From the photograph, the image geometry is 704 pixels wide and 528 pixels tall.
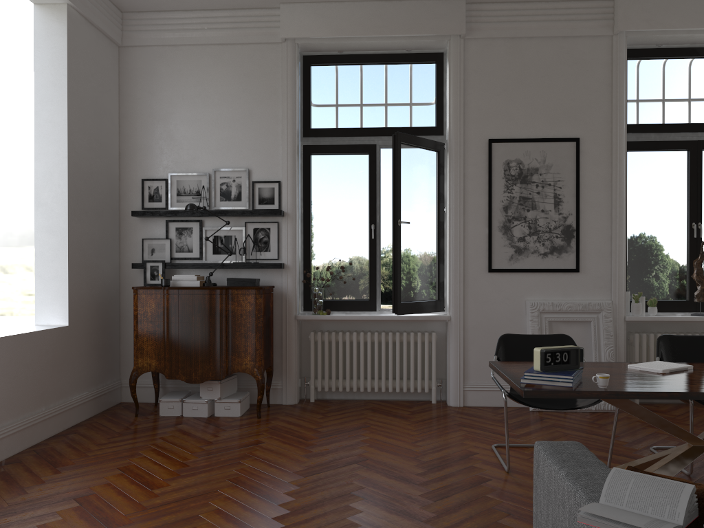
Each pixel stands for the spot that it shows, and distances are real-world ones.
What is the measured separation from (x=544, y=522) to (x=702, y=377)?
168 centimetres

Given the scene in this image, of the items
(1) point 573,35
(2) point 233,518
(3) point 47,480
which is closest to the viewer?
(2) point 233,518

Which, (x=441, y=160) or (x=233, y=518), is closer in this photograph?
(x=233, y=518)

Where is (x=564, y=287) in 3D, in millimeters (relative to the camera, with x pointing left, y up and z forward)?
(-2102, -96, 6022)

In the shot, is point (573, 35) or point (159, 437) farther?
point (573, 35)

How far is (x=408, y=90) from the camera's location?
6376 millimetres

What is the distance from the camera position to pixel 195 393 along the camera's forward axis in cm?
593

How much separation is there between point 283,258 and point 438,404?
7.06 ft

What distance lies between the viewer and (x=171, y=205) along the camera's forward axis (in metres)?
6.20

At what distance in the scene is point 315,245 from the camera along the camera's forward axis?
21.1 ft

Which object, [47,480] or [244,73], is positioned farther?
[244,73]

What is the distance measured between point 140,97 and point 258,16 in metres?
1.46

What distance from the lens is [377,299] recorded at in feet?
21.0

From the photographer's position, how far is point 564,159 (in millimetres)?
6000

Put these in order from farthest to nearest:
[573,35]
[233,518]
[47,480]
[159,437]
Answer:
[573,35] → [159,437] → [47,480] → [233,518]

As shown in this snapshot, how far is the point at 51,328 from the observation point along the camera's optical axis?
5004 mm

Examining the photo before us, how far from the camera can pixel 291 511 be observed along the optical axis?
3.41 metres

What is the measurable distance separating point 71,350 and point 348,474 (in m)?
2.82

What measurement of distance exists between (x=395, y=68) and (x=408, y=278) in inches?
88.3

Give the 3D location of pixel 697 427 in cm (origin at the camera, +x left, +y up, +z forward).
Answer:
(-298, -129, 526)

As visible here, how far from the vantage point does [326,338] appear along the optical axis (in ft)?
20.6

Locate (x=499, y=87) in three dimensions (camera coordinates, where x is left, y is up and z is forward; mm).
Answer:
(-1461, 1879, 6040)

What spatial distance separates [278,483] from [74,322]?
8.68ft
